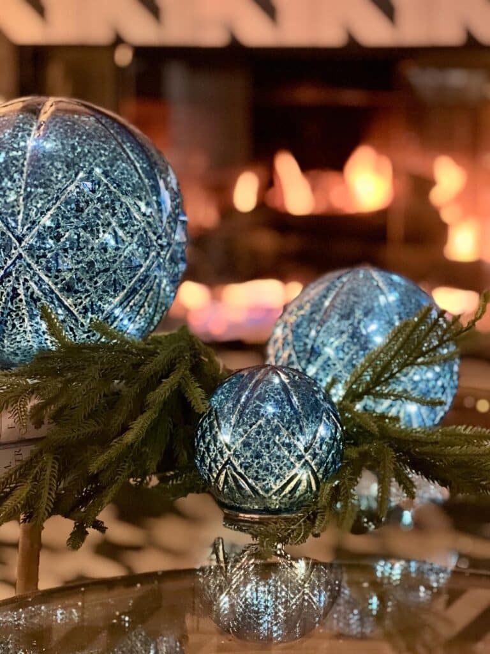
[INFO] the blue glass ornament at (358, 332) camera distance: 44.1 inches
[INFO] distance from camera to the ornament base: 38.0 inches
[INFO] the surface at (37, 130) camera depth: 39.4 inches
